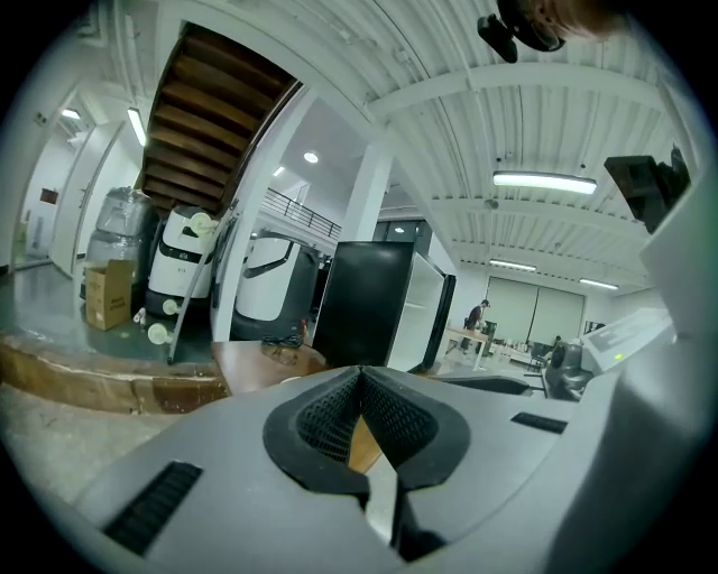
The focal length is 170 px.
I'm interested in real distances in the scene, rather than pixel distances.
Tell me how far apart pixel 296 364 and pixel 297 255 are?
145.9cm

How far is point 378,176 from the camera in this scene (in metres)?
1.850

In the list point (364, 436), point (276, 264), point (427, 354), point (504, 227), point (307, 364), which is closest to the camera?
point (364, 436)

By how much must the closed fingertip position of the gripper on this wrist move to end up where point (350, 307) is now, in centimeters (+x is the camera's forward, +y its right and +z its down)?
(59.1, -3.8, 2.7)

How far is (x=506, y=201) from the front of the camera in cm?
239.2

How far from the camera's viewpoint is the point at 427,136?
6.000ft

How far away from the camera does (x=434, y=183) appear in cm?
282.9

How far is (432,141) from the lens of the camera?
1.897 meters

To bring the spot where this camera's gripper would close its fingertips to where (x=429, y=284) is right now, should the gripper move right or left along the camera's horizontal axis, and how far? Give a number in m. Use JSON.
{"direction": "right", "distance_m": 0.414}

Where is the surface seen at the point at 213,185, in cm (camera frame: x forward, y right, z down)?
(204.4, -238.1, -171.1)

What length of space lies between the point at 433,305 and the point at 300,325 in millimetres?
1644

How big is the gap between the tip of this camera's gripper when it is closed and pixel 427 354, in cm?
100.0

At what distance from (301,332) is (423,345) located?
1566mm

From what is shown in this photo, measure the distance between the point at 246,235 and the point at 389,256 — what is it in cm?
121.1

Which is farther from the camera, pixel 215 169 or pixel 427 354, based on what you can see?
pixel 215 169

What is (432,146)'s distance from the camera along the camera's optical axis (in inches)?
78.03

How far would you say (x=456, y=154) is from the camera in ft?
6.422

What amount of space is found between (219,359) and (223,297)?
2.886 feet

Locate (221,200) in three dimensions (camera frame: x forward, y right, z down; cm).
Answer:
(221.2, -229.1, -149.5)

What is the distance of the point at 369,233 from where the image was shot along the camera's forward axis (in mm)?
1927

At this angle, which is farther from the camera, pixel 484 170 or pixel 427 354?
pixel 484 170

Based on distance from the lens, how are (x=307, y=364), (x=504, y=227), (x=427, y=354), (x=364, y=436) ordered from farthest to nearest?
(x=504, y=227) → (x=427, y=354) → (x=307, y=364) → (x=364, y=436)

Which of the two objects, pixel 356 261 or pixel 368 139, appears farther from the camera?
pixel 368 139

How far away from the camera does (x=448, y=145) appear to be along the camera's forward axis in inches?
72.86

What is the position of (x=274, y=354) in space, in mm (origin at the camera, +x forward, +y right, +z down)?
(678, -368, 294)

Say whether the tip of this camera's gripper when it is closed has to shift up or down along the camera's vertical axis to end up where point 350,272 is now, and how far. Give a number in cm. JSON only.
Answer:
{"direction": "up", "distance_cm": 12.1}

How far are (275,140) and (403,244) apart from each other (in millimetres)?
1604
